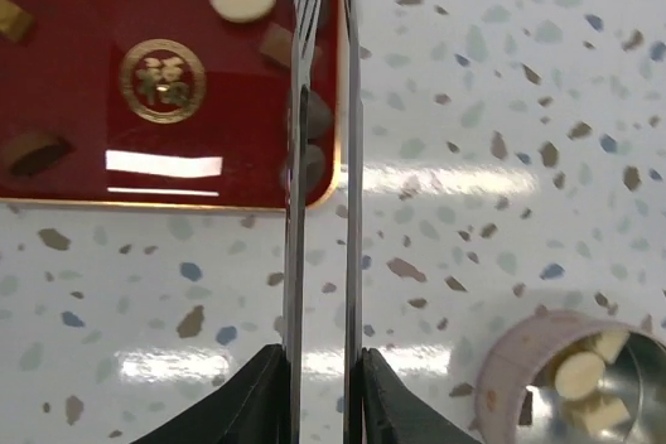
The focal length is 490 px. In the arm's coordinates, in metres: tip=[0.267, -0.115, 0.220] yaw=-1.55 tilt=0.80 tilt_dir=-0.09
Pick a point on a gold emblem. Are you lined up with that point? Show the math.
Gold emblem: pixel (162, 77)
Going straight down, the gripper lands at: (301, 294)
Gap right in the picture ~ -0.094 m
Gap up in the picture ~ 0.147 m
Picture right, in the arm's axes = (cos(yaw), sin(yaw)) = (cos(-1.55), sin(-1.55)) = (0.021, -1.000)
Picture up, in the arm's axes = (-sin(yaw), cos(yaw)) = (1.000, 0.021)
Move = gap right * picture right + gap up * picture up = -0.094 * (0.021, -1.000) + 0.147 * (1.000, 0.021) = (0.145, 0.097) m
Goal = tip + move = (0.267, -0.115) + (0.145, 0.097) = (0.412, -0.018) m
Length of the move = sqrt(0.145**2 + 0.097**2) = 0.174 m
Lined up (within 0.02 m)? 0.174 >= 0.02, so no
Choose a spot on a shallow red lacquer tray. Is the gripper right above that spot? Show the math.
Shallow red lacquer tray: pixel (53, 81)
Going straight down, the gripper lands at: (301, 294)
Gap right in the picture ~ -0.164 m
Gap up in the picture ~ 0.142 m
Picture right, in the arm's axes = (cos(yaw), sin(yaw)) = (cos(-1.55), sin(-1.55)) = (0.021, -1.000)
Picture up, in the arm's axes = (-sin(yaw), cos(yaw)) = (1.000, 0.021)
Move = gap right * picture right + gap up * picture up = -0.164 * (0.021, -1.000) + 0.142 * (1.000, 0.021) = (0.139, 0.167) m
Goal = tip + move = (0.267, -0.115) + (0.139, 0.167) = (0.406, 0.052) m
Length of the move = sqrt(0.139**2 + 0.167**2) = 0.217 m
Lined up (within 0.02 m)? 0.217 >= 0.02, so no
